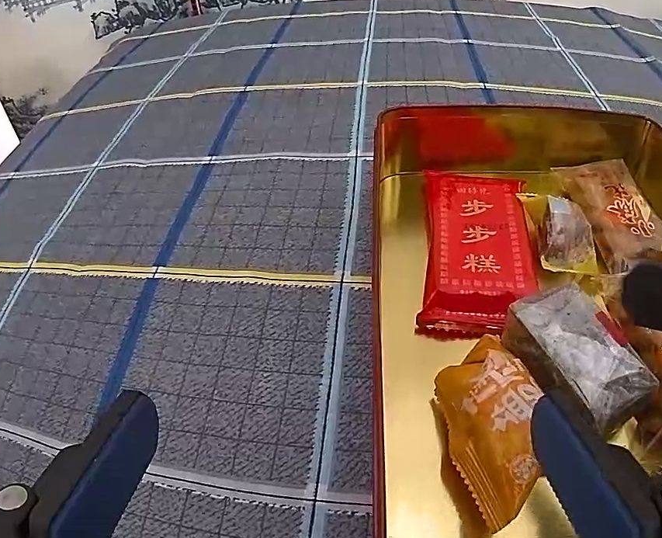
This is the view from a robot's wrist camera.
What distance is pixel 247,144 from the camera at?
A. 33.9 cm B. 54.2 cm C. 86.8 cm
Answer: A
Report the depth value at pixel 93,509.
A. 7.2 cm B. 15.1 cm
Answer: A
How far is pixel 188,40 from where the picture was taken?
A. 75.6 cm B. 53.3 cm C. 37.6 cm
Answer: B
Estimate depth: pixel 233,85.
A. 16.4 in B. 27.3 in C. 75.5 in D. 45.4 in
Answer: A
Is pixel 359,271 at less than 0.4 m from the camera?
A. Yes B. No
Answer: A
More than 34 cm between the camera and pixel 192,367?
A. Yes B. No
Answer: B
